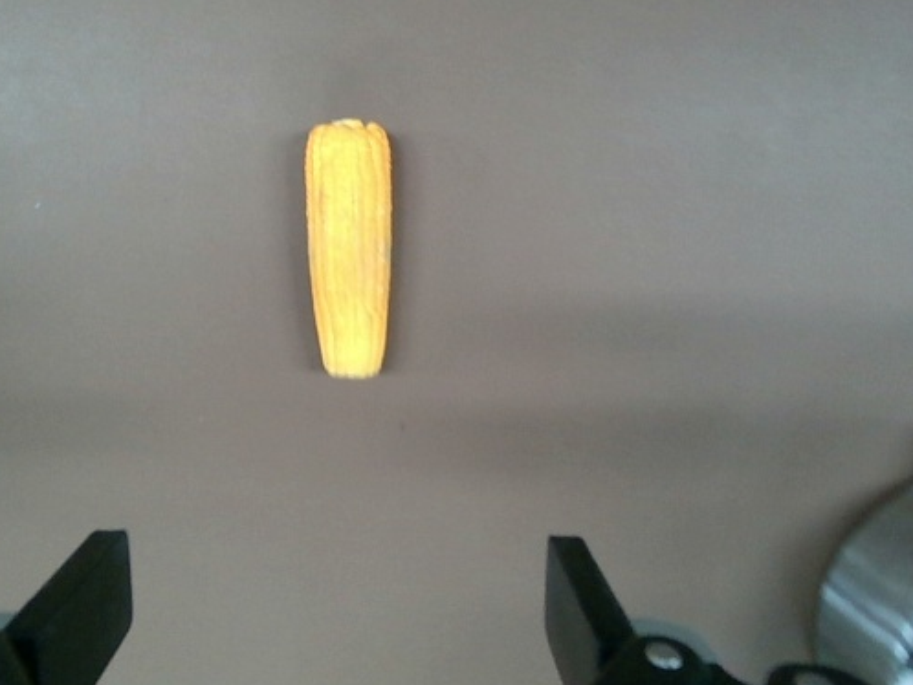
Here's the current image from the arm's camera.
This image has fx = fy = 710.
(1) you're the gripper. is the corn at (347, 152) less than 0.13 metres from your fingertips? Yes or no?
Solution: No.
